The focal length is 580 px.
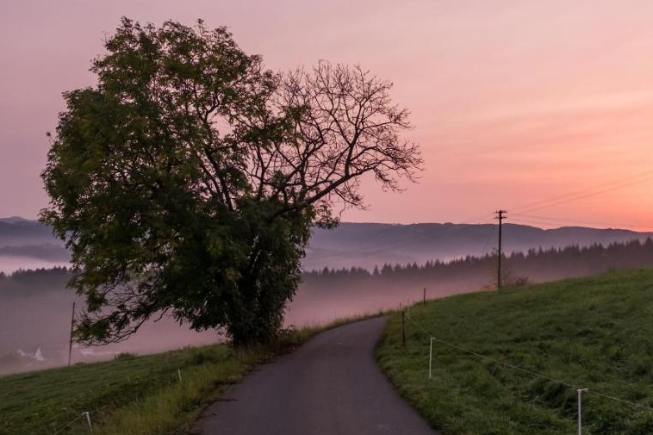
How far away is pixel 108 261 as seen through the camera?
81.8ft

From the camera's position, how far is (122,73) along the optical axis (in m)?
25.2

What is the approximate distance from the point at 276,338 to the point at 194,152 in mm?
10350

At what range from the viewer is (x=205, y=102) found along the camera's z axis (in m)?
26.8

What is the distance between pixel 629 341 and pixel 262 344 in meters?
17.2

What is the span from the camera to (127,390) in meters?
23.3

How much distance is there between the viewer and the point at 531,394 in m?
13.2

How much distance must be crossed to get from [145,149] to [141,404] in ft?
39.4

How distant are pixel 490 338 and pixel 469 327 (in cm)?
405

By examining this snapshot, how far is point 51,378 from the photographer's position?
3873cm

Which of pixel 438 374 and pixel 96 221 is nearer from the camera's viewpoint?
pixel 438 374

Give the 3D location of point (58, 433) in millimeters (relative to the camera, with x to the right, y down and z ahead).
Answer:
(-6670, 5462, 16093)

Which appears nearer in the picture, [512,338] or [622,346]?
[622,346]

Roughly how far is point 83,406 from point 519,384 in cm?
1663

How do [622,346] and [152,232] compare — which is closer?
[622,346]

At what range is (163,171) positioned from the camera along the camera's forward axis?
80.1 ft

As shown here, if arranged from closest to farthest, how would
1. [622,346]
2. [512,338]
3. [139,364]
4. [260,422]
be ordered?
[260,422]
[622,346]
[512,338]
[139,364]

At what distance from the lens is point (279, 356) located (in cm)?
2708

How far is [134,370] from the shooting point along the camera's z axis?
32736 millimetres

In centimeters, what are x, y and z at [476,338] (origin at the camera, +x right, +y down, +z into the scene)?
(598, 478, 2257)

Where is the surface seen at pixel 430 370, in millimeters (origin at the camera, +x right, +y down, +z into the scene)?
(3105, 4534, 17082)

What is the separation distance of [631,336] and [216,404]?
12.1 meters

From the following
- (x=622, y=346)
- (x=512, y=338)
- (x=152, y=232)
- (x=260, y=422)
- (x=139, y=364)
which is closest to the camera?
(x=260, y=422)
